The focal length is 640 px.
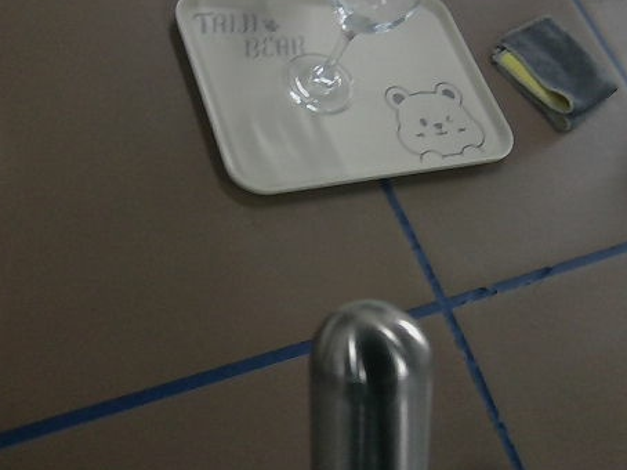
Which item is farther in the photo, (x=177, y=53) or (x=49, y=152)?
(x=177, y=53)

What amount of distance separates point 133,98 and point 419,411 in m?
0.48

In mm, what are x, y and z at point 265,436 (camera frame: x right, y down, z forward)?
(-34, 142, 461)

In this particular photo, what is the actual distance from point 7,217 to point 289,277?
0.695 feet

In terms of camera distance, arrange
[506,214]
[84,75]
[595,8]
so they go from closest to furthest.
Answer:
[84,75], [506,214], [595,8]

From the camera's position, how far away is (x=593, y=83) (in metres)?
0.72

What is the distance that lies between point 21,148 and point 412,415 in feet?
1.49

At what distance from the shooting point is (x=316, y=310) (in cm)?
51.3

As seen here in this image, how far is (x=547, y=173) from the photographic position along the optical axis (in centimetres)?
66.3

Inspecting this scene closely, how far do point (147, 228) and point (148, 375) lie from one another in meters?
0.11

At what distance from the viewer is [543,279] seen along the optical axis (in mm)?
603

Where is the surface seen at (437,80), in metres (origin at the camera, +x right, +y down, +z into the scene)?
(0.129, -0.161, 0.665)

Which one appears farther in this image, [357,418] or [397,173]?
[397,173]

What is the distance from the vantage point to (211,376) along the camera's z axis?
46.5 cm

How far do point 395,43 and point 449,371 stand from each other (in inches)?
13.50

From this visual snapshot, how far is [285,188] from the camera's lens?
0.54 metres

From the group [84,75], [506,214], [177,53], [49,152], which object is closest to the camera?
[49,152]

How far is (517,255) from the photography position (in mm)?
605

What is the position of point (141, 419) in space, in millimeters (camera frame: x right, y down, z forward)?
(-115, 124, 437)

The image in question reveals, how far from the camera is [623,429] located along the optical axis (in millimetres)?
565

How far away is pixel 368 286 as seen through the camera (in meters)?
0.54

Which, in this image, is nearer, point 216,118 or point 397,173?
point 216,118

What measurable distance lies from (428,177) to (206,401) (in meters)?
0.29
